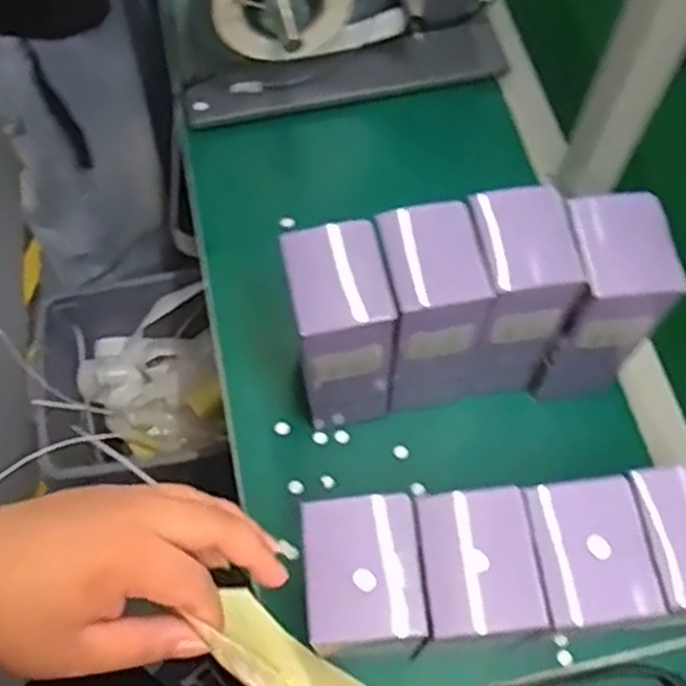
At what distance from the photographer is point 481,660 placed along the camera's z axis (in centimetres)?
61.4

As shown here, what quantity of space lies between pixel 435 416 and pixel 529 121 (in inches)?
14.34

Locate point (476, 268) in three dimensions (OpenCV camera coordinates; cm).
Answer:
(9.2, -5.2, 55.0)

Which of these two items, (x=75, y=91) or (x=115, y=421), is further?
(x=115, y=421)

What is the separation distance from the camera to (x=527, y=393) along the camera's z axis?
0.70 m

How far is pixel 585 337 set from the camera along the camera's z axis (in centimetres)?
59.4

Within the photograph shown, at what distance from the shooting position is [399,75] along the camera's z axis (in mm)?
839

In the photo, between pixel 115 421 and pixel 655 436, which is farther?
pixel 115 421

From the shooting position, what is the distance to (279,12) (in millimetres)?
730

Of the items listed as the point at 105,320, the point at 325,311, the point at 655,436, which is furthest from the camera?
the point at 105,320

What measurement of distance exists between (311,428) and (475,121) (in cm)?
38.7

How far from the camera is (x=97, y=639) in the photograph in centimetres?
36.2

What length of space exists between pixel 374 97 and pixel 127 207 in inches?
16.48

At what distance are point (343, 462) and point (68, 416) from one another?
0.47m

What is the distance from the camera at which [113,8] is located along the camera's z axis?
83.5 cm

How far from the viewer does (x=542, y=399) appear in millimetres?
695

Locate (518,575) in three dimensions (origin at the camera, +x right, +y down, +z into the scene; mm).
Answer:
(102, 134, 467)

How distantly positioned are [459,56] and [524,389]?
386 millimetres

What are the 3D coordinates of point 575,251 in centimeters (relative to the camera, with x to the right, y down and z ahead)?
(16.0, -6.3, 55.0)

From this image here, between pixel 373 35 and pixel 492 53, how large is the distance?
141mm

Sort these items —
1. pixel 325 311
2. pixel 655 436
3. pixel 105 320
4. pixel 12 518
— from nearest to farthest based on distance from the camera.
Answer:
pixel 12 518 → pixel 325 311 → pixel 655 436 → pixel 105 320

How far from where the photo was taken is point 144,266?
1190 millimetres

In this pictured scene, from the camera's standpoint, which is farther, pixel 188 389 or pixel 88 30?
pixel 188 389
